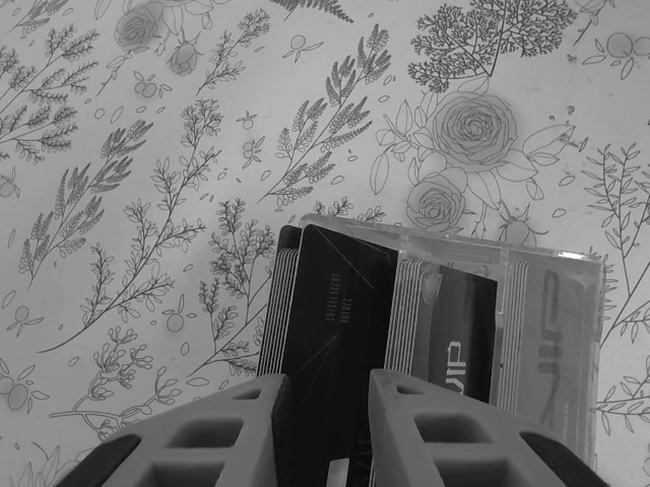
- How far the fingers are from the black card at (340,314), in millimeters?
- Around 34 millimeters.
